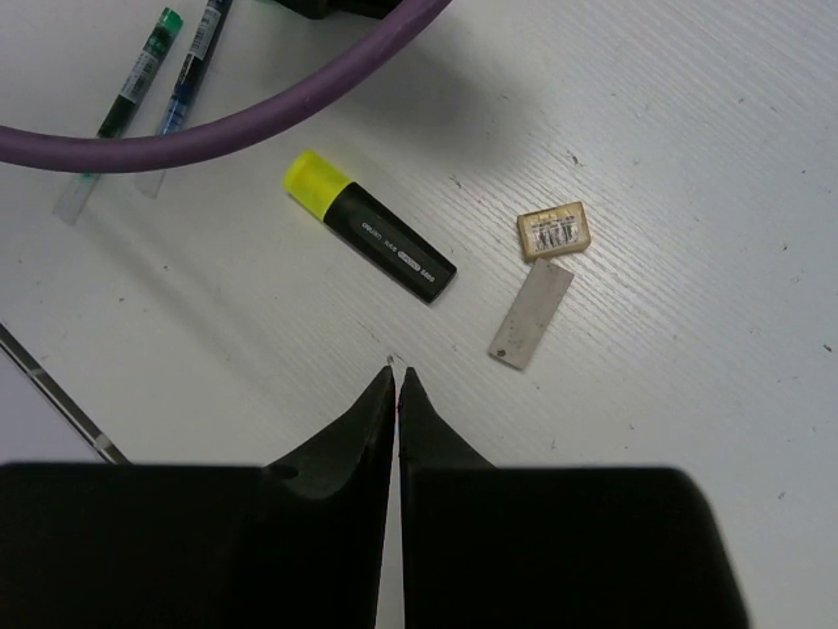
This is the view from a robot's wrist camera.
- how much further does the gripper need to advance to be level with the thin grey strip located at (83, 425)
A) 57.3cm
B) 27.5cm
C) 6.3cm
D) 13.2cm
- C) 6.3cm
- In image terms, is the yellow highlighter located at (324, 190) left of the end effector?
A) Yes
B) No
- A) Yes
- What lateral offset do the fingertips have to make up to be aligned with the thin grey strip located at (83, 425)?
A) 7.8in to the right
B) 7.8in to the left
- B) 7.8in to the left
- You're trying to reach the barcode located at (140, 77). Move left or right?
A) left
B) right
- A) left
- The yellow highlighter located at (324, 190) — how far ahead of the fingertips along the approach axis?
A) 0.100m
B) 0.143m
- B) 0.143m
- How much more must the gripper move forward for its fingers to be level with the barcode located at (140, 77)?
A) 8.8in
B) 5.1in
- A) 8.8in
